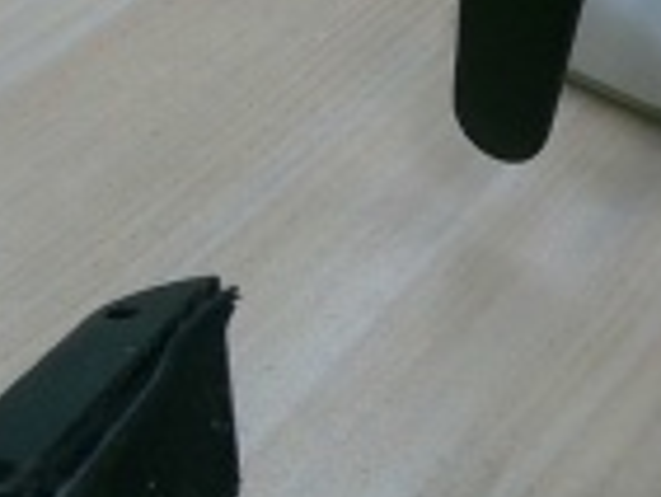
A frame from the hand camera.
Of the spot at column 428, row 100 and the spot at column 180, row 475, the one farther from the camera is the spot at column 428, row 100.
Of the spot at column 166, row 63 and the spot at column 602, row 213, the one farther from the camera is the spot at column 166, row 63.
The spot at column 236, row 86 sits 19 centimeters from the camera.
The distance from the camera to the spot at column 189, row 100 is 19 centimeters.
